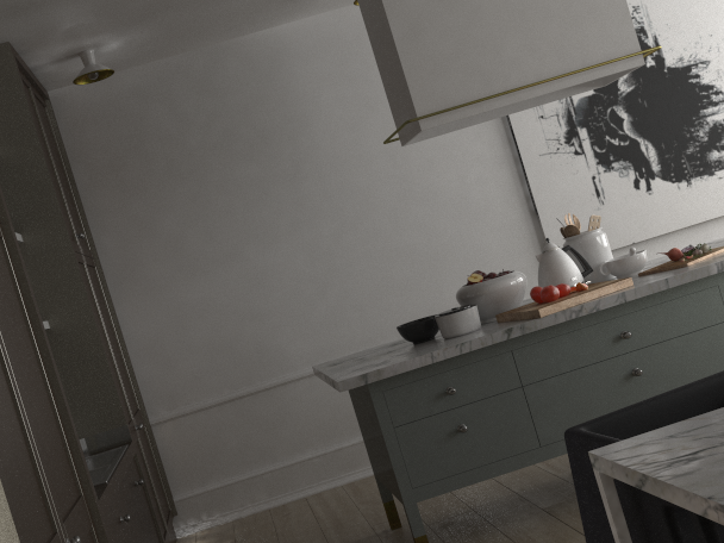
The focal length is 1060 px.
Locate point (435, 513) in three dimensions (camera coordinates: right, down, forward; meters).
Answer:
(0.30, 1.00, 4.35)

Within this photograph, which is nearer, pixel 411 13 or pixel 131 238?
pixel 411 13

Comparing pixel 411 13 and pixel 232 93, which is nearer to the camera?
pixel 411 13

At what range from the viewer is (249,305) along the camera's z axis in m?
5.44

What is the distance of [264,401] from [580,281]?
6.53 feet

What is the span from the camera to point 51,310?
14.0ft

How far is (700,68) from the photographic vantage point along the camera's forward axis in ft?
19.0

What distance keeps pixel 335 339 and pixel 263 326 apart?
1.24 feet

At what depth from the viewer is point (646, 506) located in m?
2.17

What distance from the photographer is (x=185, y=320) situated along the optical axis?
5387 mm

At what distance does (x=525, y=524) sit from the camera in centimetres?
384

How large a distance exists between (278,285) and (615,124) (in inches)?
77.8

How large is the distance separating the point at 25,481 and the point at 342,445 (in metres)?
3.28

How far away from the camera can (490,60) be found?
4.01 meters

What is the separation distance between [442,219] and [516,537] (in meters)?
2.23

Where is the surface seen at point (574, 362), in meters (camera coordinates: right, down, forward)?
(0.74, 0.32, 3.74)

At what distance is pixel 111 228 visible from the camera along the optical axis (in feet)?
17.5

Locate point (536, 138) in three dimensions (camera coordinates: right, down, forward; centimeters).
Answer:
(91, -70, 564)

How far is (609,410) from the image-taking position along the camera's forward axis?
375 cm

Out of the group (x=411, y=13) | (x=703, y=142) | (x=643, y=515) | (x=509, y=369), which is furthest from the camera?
(x=703, y=142)

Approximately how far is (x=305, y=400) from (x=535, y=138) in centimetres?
183

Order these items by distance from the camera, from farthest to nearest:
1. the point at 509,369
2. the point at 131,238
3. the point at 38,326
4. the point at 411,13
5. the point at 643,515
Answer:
the point at 131,238, the point at 411,13, the point at 509,369, the point at 38,326, the point at 643,515
